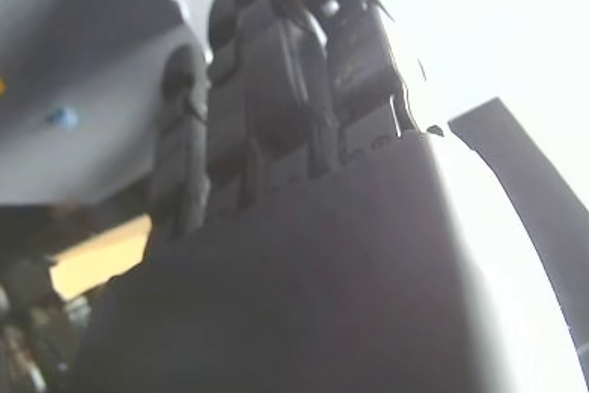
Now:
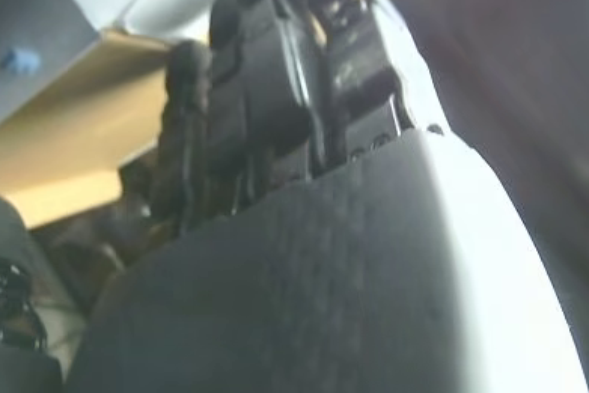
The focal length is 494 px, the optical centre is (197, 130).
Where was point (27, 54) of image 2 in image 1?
[72, 113]
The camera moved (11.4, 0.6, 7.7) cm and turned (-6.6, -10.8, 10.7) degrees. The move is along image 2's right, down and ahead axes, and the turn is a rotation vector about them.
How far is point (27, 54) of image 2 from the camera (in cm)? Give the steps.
In image 1: (72, 113)
Lens distortion: small
Corrected for the turn = (72, 113) rotated by (6.6, 10.8, -10.7) degrees = (160, 72)
Shift in x = 160 - 27 = 133 px
Pixels from centre = 160 - 197 = -37 px
Depth = (focal length × move right - pixels from centre × move ahead) / shift = (494 × 11.4 - (-37) × 7.7) / 133 = (5631.6 - (-284.9)) / 133 = 5916.5 / 133 = 44.5 cm
